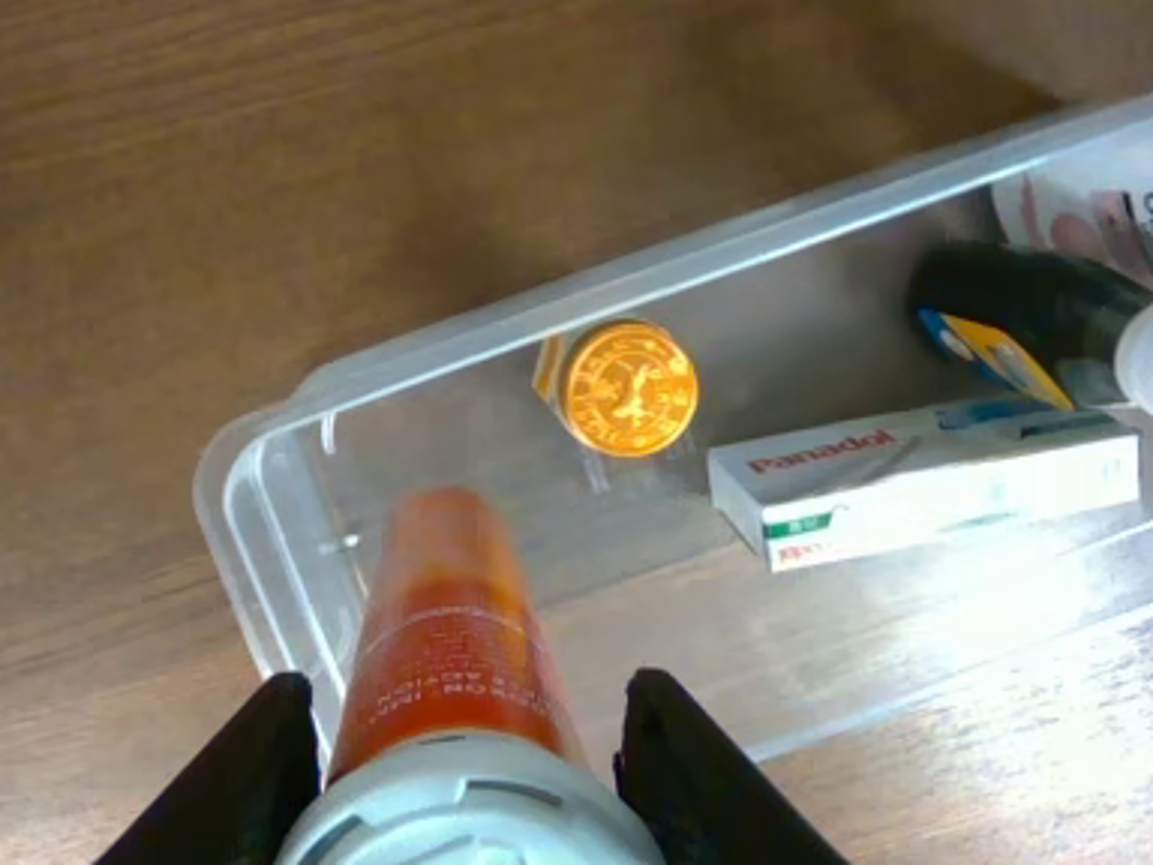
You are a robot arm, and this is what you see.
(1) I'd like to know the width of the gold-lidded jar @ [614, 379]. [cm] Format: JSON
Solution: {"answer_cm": 4.3}
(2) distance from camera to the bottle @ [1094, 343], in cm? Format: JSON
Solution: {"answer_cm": 25.1}
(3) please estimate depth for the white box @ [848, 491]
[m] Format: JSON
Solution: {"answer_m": 0.292}
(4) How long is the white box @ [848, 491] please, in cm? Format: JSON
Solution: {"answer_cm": 12.5}
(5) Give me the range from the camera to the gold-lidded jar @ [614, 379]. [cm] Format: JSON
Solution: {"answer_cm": 27.8}
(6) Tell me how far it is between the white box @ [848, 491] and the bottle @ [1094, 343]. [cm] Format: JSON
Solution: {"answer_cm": 7.7}
